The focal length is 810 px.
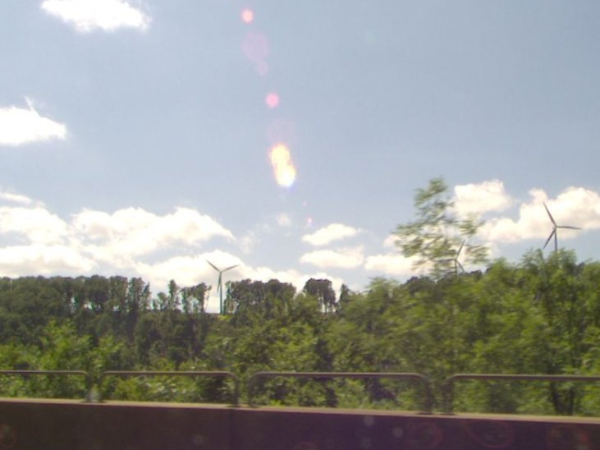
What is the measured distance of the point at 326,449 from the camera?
8.43 m

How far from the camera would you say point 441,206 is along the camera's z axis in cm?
1361

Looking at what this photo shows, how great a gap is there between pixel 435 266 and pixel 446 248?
2.21 feet

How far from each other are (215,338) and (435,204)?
6.31 meters

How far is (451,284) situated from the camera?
13056 mm

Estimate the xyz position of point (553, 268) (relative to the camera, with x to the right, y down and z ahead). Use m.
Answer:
(6.94, 1.14, 21.76)

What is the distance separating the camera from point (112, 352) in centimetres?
2466

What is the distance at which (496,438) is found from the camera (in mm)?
7395

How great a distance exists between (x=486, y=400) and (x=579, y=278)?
9.27m

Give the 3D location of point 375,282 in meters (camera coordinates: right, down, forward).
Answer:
(1.24, 0.90, 13.14)

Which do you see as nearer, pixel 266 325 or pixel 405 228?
pixel 405 228

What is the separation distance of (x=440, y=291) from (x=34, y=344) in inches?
622

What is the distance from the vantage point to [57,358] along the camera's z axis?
24279 millimetres

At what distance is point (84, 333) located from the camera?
24.8 metres

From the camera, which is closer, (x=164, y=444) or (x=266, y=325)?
(x=164, y=444)

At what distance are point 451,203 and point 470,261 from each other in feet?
3.65

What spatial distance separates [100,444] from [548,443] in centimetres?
588

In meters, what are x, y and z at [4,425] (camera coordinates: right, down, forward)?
(-4.18, 2.74, 11.39)

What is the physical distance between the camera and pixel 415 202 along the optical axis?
551 inches

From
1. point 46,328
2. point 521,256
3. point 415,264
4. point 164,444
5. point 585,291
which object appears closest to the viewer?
point 164,444

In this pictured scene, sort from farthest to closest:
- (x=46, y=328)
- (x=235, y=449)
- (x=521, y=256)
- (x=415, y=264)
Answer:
(x=46, y=328)
(x=521, y=256)
(x=415, y=264)
(x=235, y=449)

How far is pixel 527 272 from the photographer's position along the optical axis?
22.4 metres
